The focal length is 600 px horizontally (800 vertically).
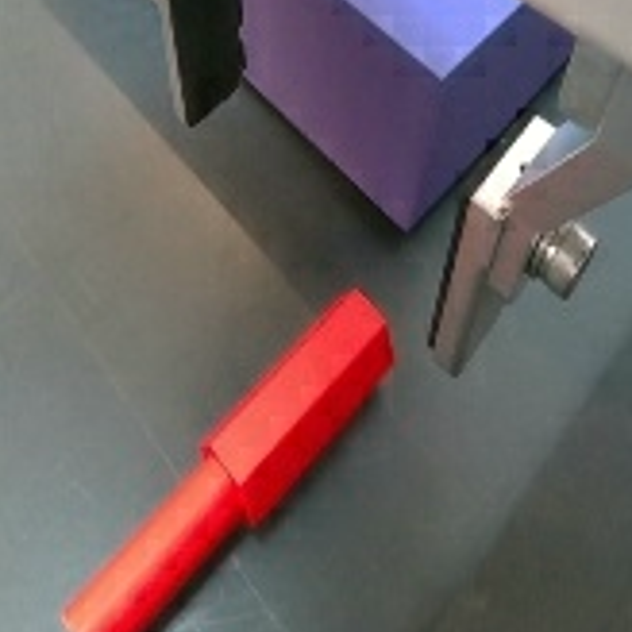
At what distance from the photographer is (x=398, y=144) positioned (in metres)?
0.186

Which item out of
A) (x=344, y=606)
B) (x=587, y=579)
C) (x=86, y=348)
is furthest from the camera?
(x=86, y=348)

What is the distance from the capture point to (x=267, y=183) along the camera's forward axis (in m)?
0.216

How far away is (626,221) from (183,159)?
0.161 metres

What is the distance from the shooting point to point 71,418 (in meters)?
0.172

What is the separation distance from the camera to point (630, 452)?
0.153 m

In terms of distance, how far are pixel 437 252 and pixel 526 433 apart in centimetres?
5.5

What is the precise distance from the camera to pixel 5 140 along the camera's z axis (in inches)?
8.51

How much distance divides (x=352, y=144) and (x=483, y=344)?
0.065 m

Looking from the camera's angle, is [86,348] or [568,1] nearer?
[568,1]

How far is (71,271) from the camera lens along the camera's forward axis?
193mm

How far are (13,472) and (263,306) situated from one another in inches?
3.22

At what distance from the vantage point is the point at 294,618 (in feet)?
0.503

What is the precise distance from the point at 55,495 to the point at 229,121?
0.120 m

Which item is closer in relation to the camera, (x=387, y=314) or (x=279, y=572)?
(x=279, y=572)

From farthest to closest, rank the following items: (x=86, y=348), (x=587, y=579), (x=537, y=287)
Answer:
(x=537, y=287) → (x=86, y=348) → (x=587, y=579)

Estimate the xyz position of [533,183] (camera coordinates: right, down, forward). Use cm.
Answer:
(3.7, -1.7, 10.3)

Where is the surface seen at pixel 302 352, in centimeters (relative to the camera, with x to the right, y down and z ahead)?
(-0.4, 0.7, 16.4)

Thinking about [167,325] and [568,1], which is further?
[167,325]

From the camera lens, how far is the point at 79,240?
0.653 feet

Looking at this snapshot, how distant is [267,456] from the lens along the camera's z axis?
0.494 ft

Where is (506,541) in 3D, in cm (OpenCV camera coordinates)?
(4.8, 4.3, 15.3)

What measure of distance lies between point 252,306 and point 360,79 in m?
0.063
